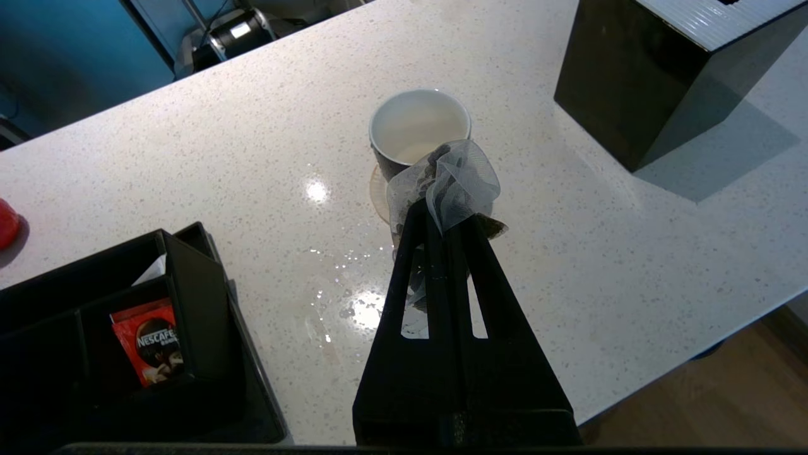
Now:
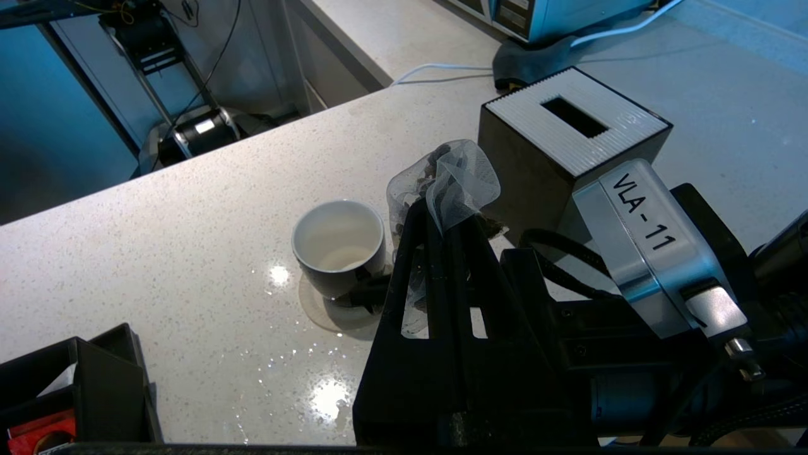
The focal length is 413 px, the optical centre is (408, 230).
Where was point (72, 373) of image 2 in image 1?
[164, 264]
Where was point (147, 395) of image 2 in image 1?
[228, 290]
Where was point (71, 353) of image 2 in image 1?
[159, 245]
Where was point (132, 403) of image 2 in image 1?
[217, 297]
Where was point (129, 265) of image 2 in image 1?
[193, 166]
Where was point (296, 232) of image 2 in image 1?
[373, 122]
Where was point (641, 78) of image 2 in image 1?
out of view
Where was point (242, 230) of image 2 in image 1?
[304, 129]
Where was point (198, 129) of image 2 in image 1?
[234, 33]
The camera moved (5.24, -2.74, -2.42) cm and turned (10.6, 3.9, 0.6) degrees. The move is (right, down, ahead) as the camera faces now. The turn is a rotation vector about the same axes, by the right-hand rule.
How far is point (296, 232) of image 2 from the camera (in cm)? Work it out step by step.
Same point in image 1: (373, 122)
Lens distortion: small
With the camera's turn undone = (373, 122) rotated by (-10.6, -3.9, -0.6) degrees = (345, 201)
Disparity in x = 345 - 296 = 49 px
Pixels from centre = 345 - 408 = -63 px
Depth = (focal length × move right - pixels from centre × move ahead) / disparity = (413 × 5.24 - (-63) × (-2.42)) / 49 = (2164.12 - 152.46) / 49 = 2011.66 / 49 = 41.1 cm
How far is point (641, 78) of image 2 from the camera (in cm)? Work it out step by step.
Same point in image 1: out of view, so can't triangulate
Estimated depth ≈ 70.7 cm
